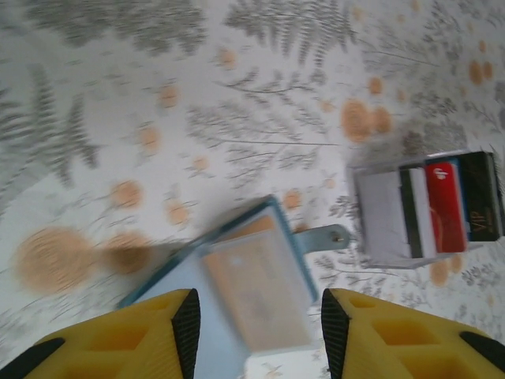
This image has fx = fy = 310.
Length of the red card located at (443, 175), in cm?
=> ~8.5cm
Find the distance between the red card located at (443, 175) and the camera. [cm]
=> ~28.9cm
